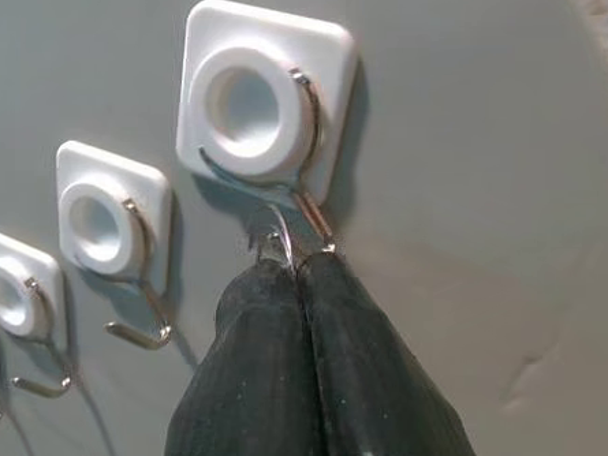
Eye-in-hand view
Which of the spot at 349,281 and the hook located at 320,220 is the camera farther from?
The hook located at 320,220.

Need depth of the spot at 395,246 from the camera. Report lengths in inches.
Its depth is about 4.8 in.

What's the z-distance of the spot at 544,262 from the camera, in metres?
Looks like 0.113 m.

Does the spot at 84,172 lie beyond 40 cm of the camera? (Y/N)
N

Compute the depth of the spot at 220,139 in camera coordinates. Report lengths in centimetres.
Estimated at 12.3 cm.

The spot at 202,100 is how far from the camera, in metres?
Depth: 0.122 m.

